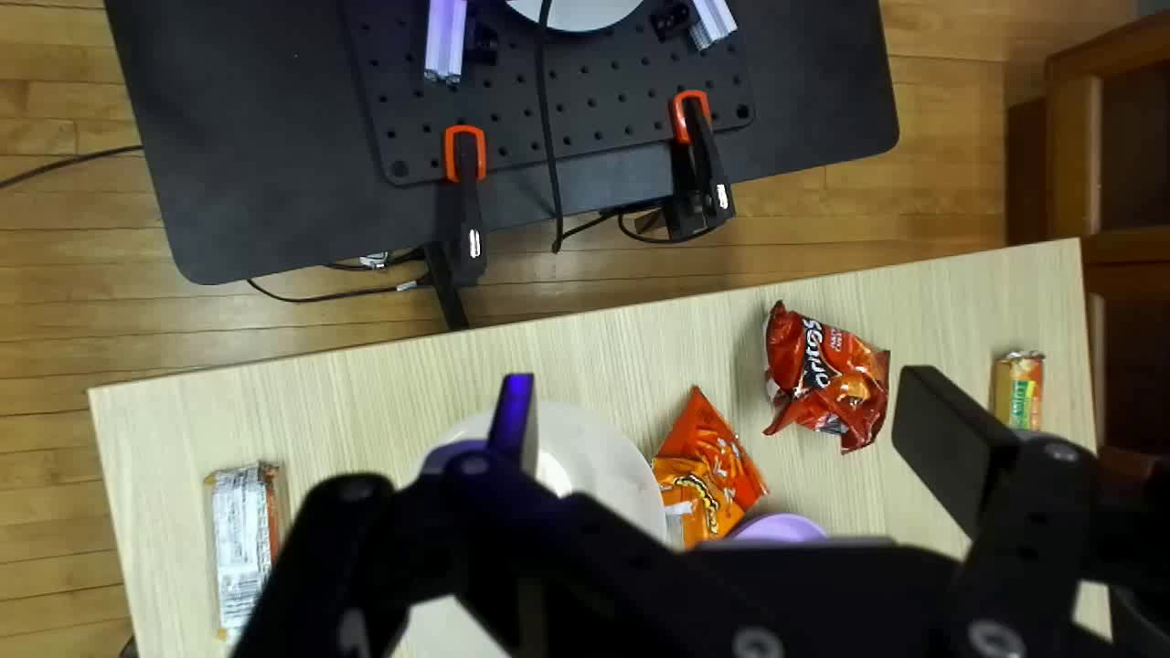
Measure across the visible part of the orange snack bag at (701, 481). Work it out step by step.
Physical size ~ 9.9 cm
Edges: (670, 433), (731, 528)
Apparent size = sqrt((731 - 670)**2 + (528 - 433)**2) = 113 px
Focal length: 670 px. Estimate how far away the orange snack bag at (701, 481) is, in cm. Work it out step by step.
Distance = focal length * physical size / apparent size = 670 * 9.9 / 113 = 58.7 cm
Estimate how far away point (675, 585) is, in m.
0.077
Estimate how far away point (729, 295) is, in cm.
59.4
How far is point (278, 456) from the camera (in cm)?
49.6
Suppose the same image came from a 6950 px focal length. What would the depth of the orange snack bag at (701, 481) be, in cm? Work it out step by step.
Distance = focal length * physical size / apparent size = 6950 * 9.9 / 113 = 608.9 cm
